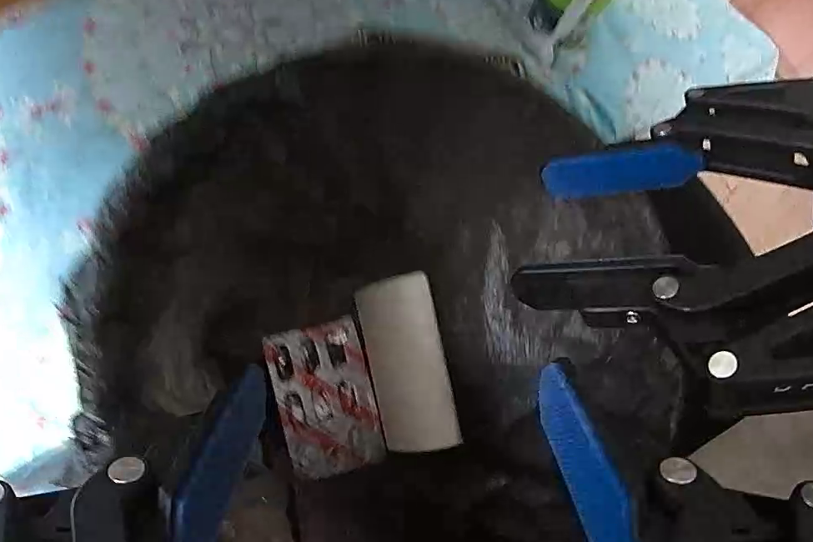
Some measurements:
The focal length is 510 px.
> When handing tools across in bottom-to-top image order, which of the white cardboard tube or the black liner passes over last? Format: JSON
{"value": "the black liner"}
> If a banner gradually covered the image from the bottom up, which of the white cardboard tube or the black liner would be hidden first? Format: JSON
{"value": "the white cardboard tube"}
